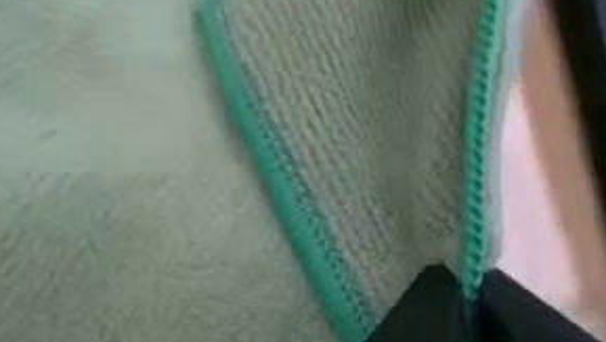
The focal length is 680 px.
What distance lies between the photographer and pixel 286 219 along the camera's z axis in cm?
15.0

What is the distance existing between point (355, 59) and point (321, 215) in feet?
0.116

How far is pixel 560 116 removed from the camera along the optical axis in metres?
0.239

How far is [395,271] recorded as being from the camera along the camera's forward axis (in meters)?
0.139

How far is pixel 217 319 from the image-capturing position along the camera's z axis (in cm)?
14.4

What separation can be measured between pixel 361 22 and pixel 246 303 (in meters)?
0.067

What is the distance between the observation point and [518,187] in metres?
0.216

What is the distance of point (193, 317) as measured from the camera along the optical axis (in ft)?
0.463

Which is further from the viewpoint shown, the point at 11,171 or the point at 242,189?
the point at 242,189

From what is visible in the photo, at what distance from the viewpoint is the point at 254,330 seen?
0.149 m

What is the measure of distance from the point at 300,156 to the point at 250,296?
0.106 ft

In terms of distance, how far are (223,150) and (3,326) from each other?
0.179 feet

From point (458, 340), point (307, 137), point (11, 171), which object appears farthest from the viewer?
point (307, 137)

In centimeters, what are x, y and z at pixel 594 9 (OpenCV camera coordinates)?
(10.9, -6.1, 24.2)

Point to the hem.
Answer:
[479,118]

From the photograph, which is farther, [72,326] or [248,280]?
[248,280]

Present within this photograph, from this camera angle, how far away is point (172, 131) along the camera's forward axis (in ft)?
0.476

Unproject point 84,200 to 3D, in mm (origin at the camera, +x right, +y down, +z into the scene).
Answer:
(-40, 5, 132)
